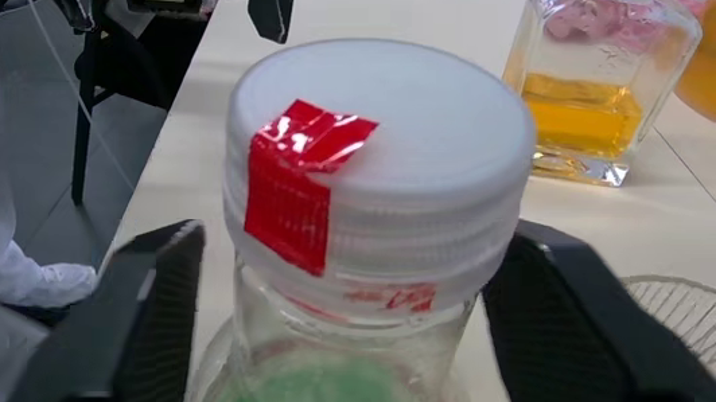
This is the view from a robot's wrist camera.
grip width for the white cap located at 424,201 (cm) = 3.8
